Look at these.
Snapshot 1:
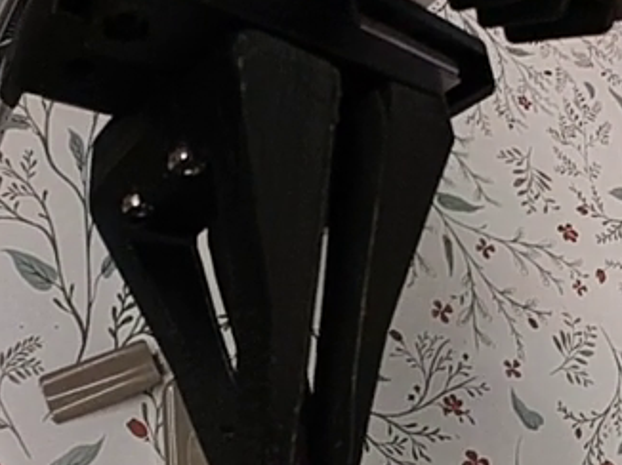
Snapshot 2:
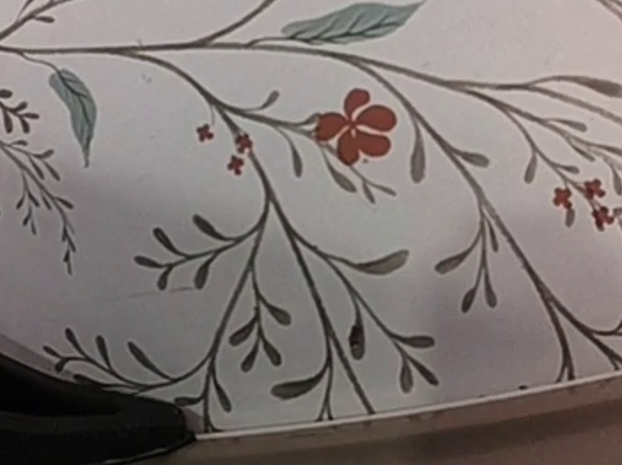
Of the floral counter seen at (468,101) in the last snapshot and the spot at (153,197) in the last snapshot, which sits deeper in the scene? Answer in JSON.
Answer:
{"value": "spot at (153,197) in the last snapshot"}
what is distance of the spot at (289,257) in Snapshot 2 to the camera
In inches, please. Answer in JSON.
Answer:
{"value_in": 5.0}
